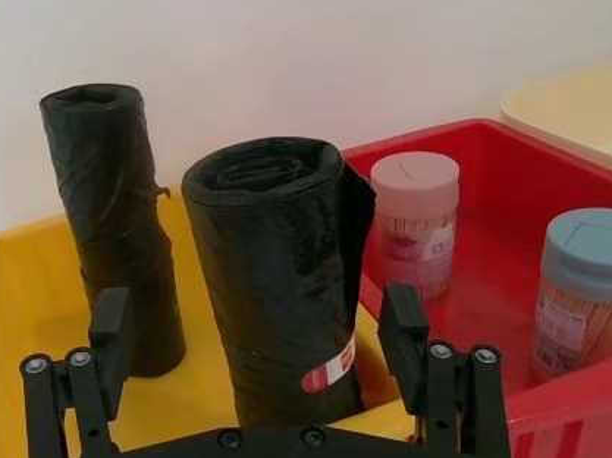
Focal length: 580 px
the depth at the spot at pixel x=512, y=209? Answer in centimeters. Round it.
43 centimeters.
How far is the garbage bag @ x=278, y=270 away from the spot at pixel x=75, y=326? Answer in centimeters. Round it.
24 centimeters.
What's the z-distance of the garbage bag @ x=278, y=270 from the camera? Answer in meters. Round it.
0.17 meters.
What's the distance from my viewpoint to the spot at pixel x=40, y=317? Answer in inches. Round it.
14 inches.
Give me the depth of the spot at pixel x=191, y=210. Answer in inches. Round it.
7 inches.
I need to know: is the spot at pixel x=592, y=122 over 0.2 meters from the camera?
Yes.
